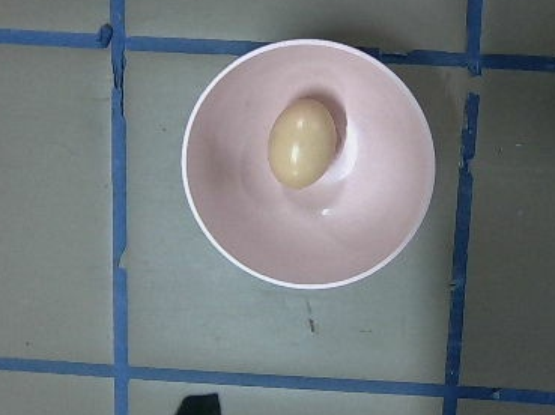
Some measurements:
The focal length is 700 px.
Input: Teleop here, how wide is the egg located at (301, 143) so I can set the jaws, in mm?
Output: 51
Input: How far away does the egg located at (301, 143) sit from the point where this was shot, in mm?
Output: 432
